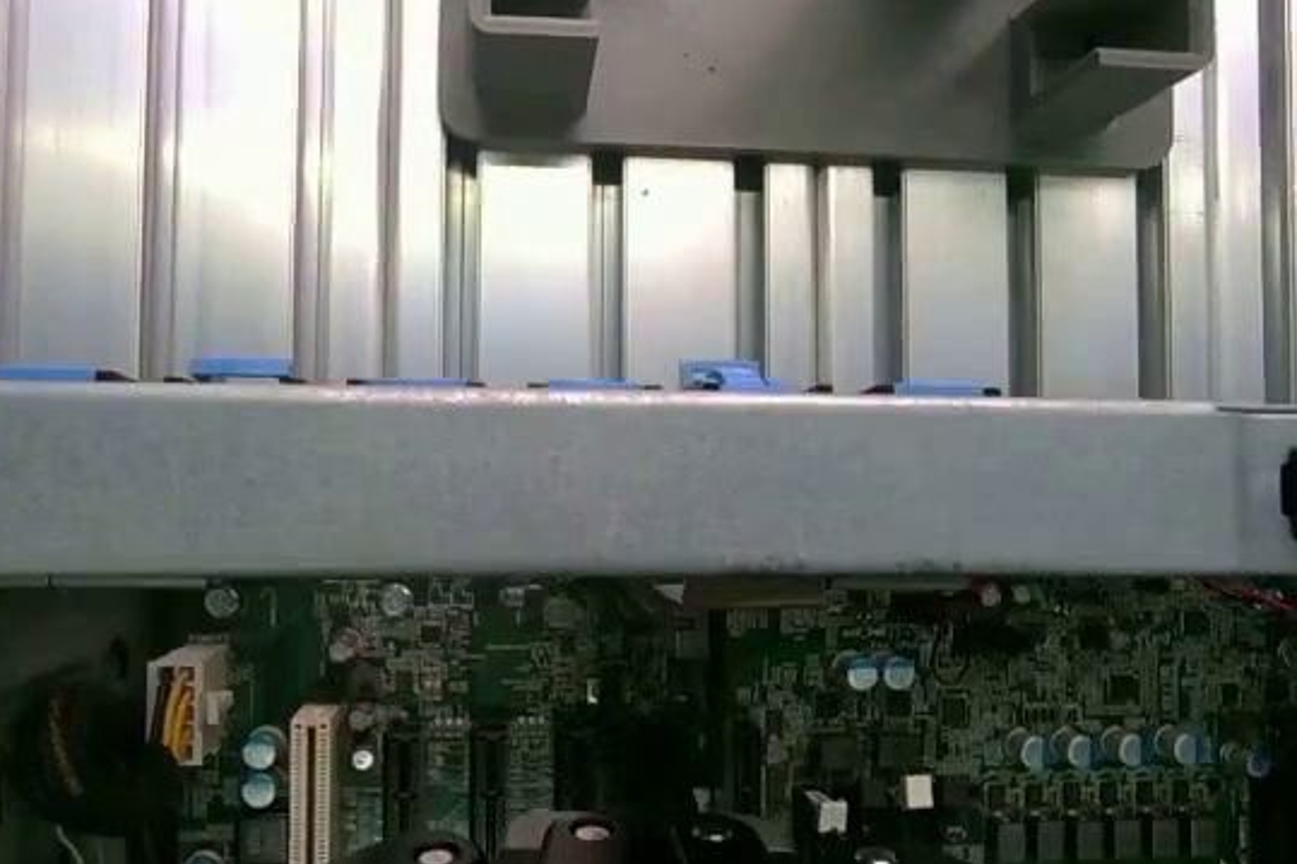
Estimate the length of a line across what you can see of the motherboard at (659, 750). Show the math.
Actual span ≈ 26.9 cm
Opposite edges: (166, 739), (1275, 765)
Apparent span = √((1275 - 166)² + (765 - 739)²) = 1109 px
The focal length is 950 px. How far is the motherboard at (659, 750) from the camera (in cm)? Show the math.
Depth = focal length × actual span / apparent span = 950 × 26.9 / 1109 = 23.0 cm
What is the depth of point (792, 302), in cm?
26.3
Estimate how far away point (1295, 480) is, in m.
0.092
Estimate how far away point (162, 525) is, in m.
0.082
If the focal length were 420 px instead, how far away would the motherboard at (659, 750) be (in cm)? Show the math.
Depth = focal length × actual span / apparent span = 420 × 26.9 / 1109 = 10.2 cm
